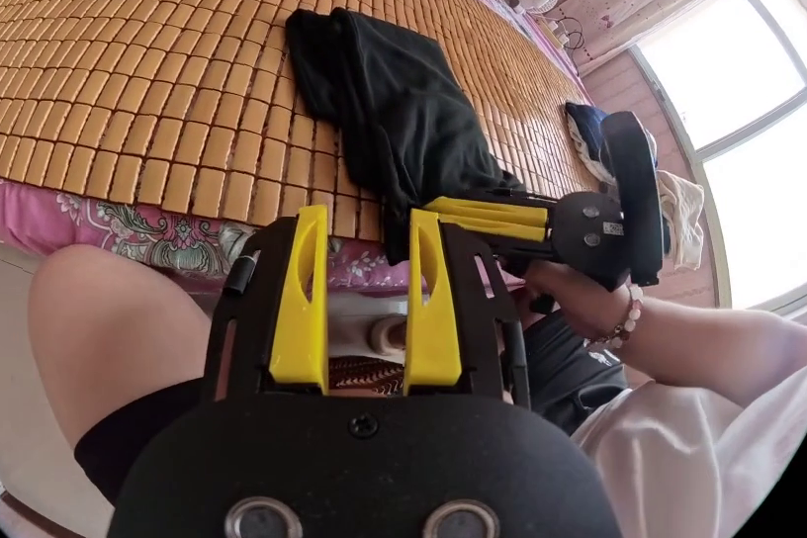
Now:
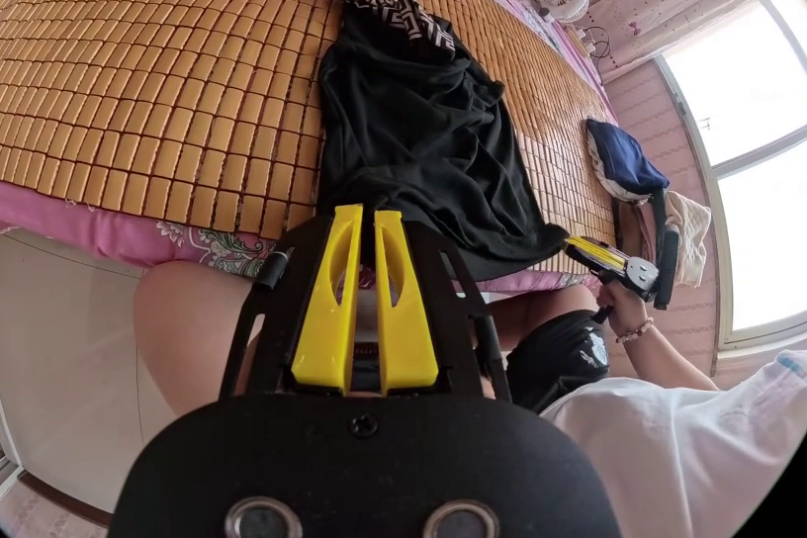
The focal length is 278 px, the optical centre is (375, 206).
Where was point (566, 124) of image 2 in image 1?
[544, 105]
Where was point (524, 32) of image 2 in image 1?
[494, 17]
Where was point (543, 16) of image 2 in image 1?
[513, 7]
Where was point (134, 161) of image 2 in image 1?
[47, 128]
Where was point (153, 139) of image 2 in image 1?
[68, 105]
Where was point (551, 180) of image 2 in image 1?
[533, 159]
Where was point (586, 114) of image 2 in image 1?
[565, 99]
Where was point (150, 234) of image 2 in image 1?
[55, 211]
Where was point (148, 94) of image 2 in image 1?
[73, 61]
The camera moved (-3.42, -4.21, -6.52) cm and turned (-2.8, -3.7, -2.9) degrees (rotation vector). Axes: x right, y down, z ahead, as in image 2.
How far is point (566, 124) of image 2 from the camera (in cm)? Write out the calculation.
Same point in image 1: (544, 105)
Lens distortion: too large to triangulate
Depth ≈ 64.4 cm
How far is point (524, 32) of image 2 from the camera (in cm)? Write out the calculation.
Same point in image 1: (494, 17)
Lens distortion: too large to triangulate
Depth ≈ 71.6 cm
